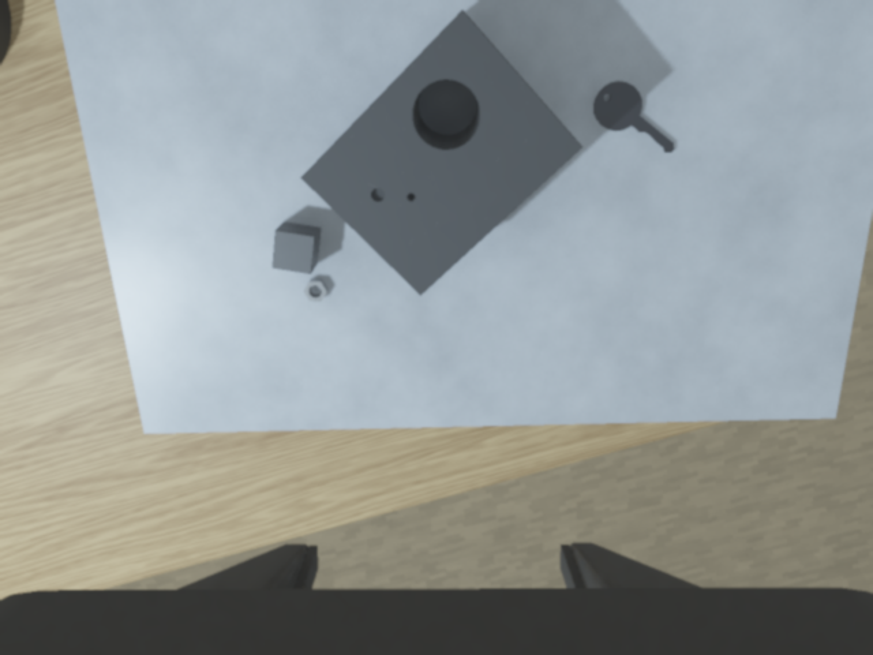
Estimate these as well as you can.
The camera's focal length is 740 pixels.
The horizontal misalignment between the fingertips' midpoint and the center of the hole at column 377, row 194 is 0.039 m.
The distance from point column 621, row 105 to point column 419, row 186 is 0.134 m.
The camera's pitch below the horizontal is 69°.
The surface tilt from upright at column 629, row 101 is 90°.
